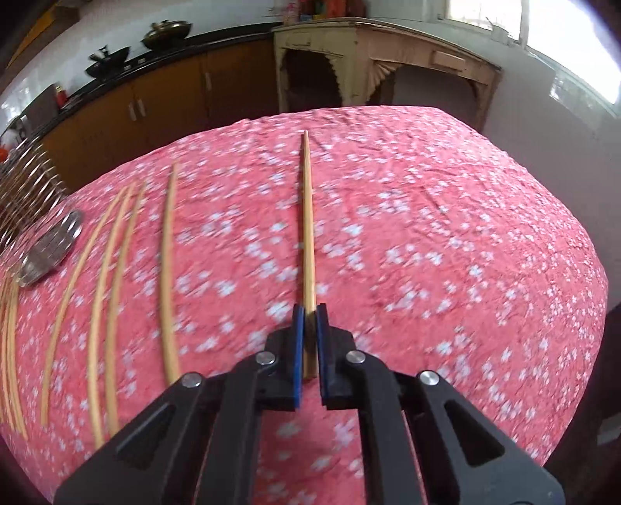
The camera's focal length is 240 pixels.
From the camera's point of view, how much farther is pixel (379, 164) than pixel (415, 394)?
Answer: 16.7 centimetres
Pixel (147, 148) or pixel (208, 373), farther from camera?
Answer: pixel (147, 148)
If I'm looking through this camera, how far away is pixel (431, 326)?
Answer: 12.4 centimetres
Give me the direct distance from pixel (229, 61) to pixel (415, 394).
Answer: 138.2 centimetres
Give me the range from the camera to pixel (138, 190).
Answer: 20.8 centimetres
